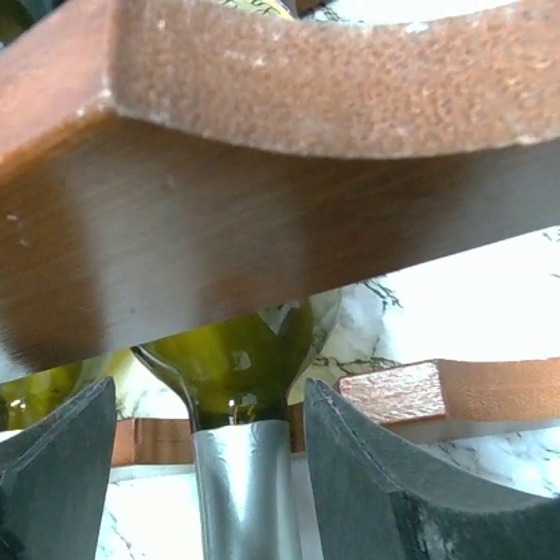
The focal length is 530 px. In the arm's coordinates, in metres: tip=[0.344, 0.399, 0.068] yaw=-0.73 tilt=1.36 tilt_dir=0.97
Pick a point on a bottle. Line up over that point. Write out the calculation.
Bottle: at (231, 369)
Spot straight below the gripper: (207, 395)
Error right in the picture ~ 0.010 m
Error up in the picture ~ 0.004 m
Picture right, in the arm's axes = (cos(yaw), sin(yaw)) = (cos(-0.73), sin(-0.73)) = (0.745, -0.667)
Picture up, in the arm's axes = (-sin(yaw), cos(yaw)) = (0.667, 0.745)
Move = error right * picture right + error up * picture up = 0.010 * (0.745, -0.667) + 0.004 * (0.667, 0.745) = (0.010, -0.004) m
Goal = tip + move = (0.344, 0.399) + (0.010, -0.004) = (0.354, 0.395) m
Length of the move = sqrt(0.010**2 + (-0.004)**2) = 0.011 m
Lined up to begin with (within 0.02 m)? 0.011 < 0.02, so yes
